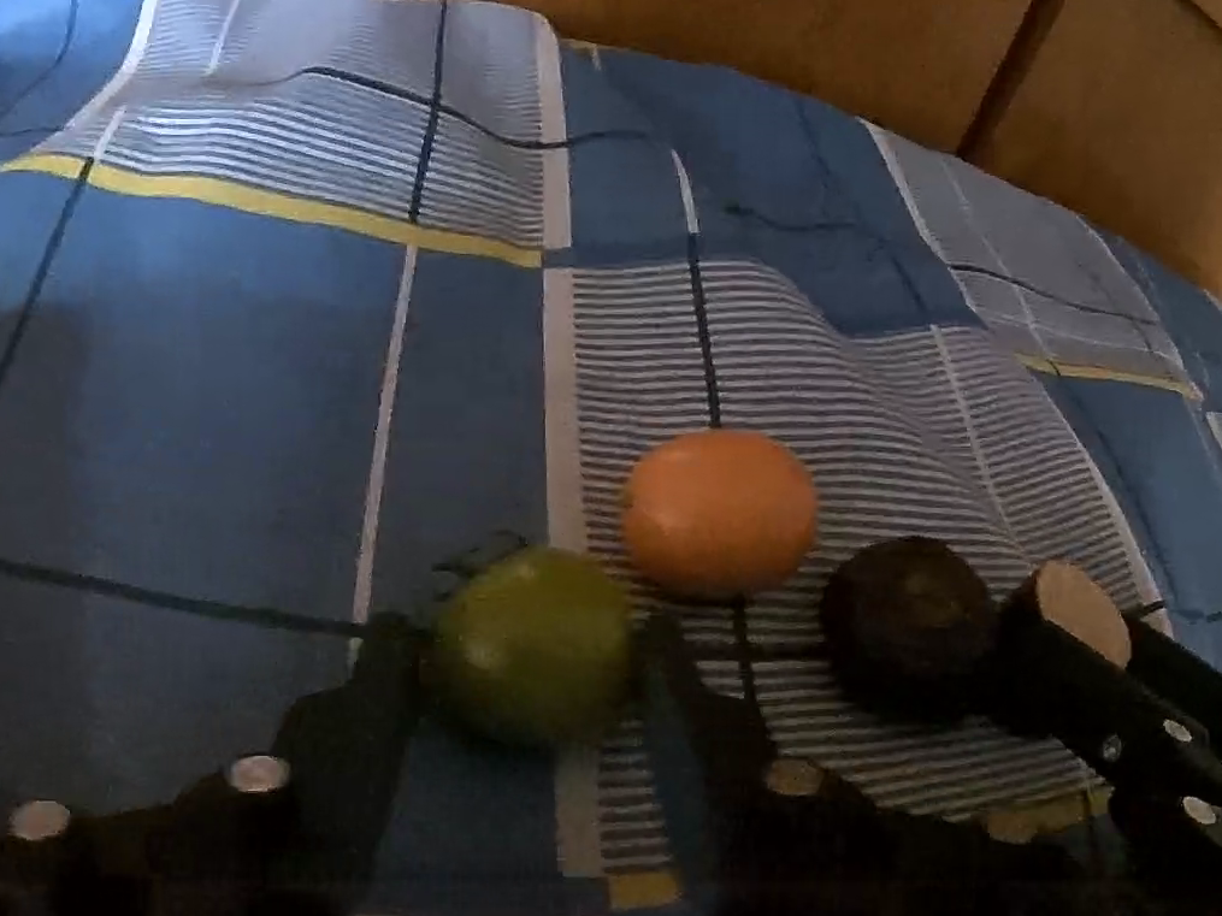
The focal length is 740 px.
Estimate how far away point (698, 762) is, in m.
0.080
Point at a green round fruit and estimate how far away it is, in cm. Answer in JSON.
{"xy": [530, 662], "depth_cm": 10.7}
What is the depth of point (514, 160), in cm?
21.0
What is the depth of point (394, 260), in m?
0.185
